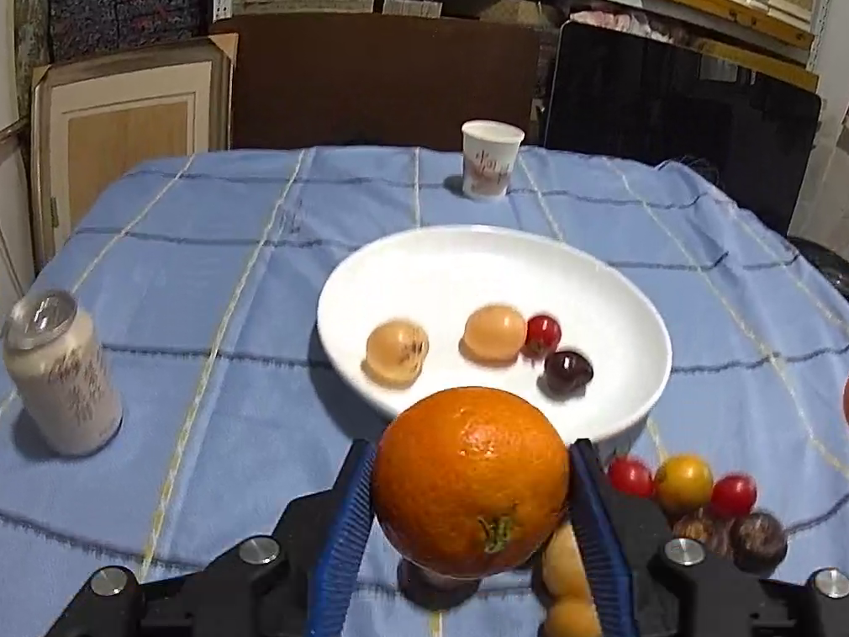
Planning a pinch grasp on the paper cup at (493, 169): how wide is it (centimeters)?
Approx. 6 cm.
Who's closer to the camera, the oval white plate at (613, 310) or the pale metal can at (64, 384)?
The pale metal can.
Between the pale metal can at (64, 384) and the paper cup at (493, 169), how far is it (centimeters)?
Approx. 49 cm.
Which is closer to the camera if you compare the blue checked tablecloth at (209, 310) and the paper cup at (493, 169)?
The blue checked tablecloth.
